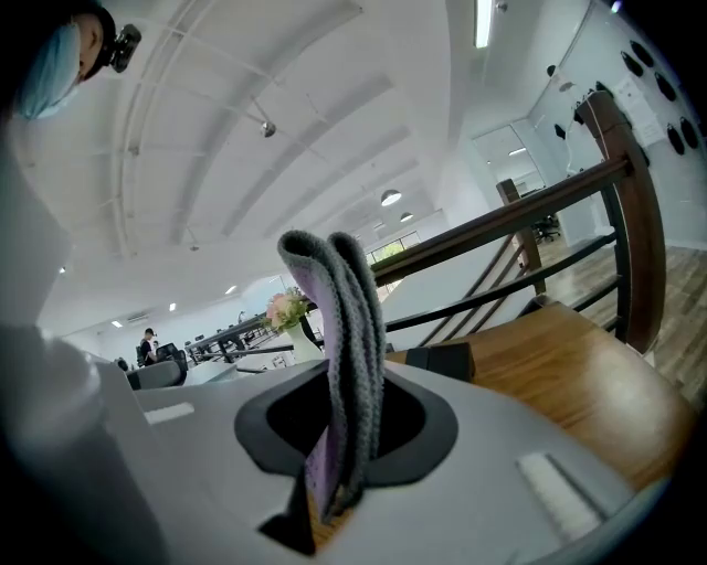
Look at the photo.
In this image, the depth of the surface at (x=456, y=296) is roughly 181 cm.
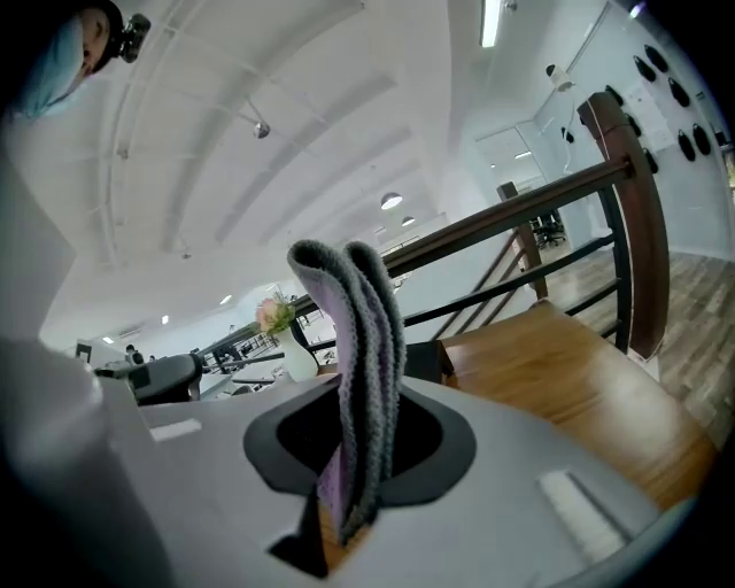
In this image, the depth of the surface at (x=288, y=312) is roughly 57 cm.
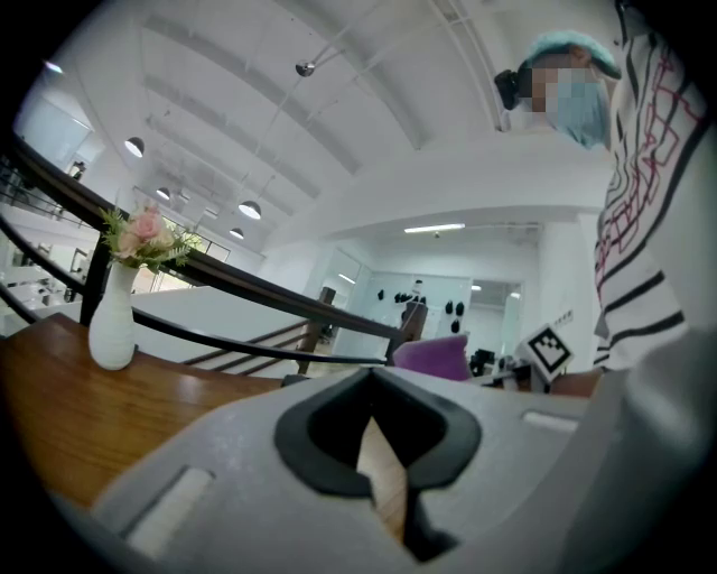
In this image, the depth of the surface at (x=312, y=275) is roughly 361 cm.
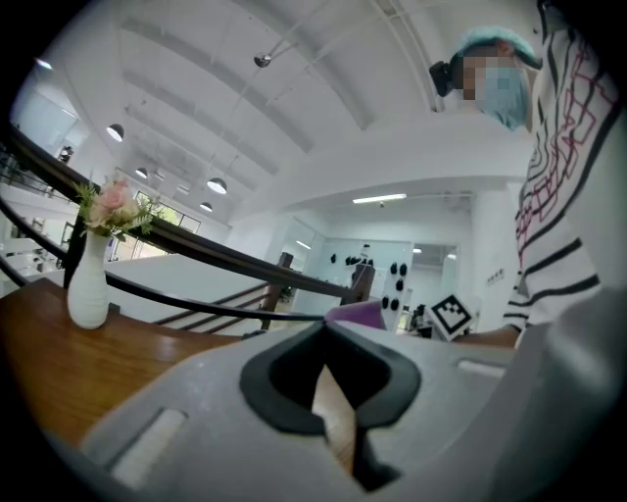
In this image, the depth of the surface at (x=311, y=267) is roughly 457 cm.
